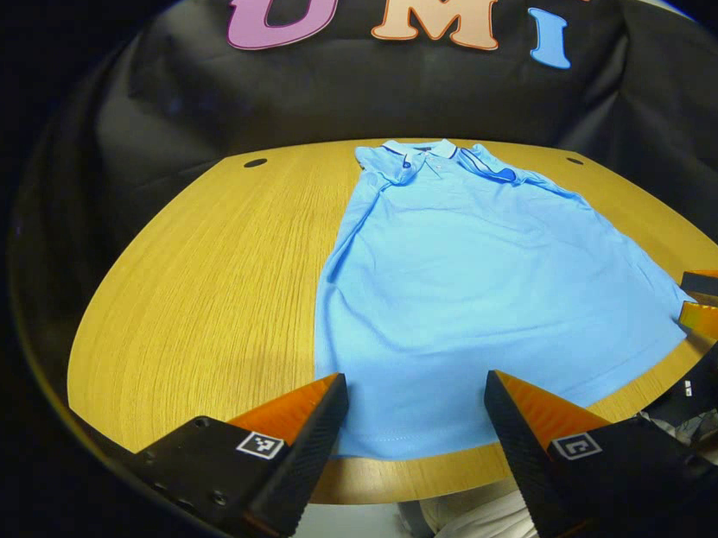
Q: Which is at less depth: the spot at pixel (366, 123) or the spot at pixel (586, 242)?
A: The spot at pixel (586, 242).
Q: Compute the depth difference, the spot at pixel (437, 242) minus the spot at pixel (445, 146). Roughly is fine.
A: Approximately -10 inches.
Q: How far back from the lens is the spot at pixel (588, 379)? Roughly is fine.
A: Approximately 5 inches.
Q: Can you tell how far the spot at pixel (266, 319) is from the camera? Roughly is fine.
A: Approximately 8 inches.
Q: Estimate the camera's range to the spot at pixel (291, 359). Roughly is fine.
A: Approximately 7 inches.
